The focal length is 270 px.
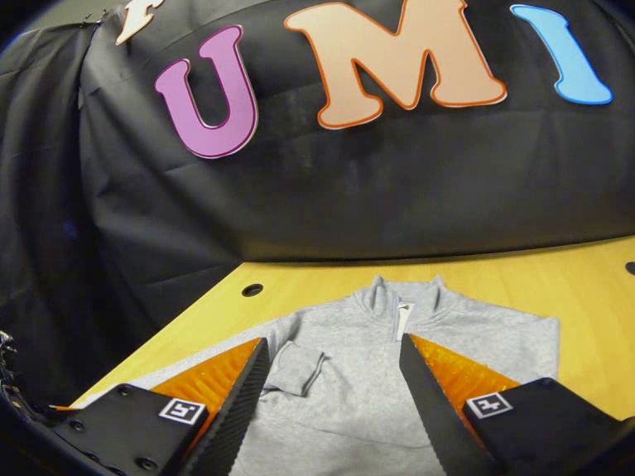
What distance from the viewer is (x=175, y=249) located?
69.1 cm

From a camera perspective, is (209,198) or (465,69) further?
(209,198)

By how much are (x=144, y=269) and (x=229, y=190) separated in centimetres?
42.7

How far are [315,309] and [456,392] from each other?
378 mm

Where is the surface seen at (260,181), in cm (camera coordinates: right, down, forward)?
(-12.6, -13.9, 56.0)

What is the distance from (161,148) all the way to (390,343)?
70.6 centimetres

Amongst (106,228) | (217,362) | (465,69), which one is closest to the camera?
(217,362)

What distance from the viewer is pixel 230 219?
2.069 ft

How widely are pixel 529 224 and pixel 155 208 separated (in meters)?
0.91

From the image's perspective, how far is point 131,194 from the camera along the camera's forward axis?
2.093 feet

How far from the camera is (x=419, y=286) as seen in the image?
0.44m

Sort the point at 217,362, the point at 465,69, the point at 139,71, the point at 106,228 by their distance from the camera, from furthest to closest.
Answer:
the point at 106,228 > the point at 139,71 > the point at 465,69 > the point at 217,362

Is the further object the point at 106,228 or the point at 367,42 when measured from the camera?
the point at 106,228

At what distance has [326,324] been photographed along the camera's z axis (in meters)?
0.41

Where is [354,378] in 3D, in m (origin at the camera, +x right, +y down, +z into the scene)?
(0.042, 0.192, 0.275)

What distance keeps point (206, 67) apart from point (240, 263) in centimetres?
58.7

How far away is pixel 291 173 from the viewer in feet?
1.74

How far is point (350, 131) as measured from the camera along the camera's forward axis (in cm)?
45.8

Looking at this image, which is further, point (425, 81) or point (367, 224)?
point (367, 224)

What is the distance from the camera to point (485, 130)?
1.233 feet

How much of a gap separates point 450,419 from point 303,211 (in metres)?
0.52

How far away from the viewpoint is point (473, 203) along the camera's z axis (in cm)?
43.0

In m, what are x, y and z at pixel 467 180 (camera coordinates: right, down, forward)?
(0.274, -0.120, 0.421)
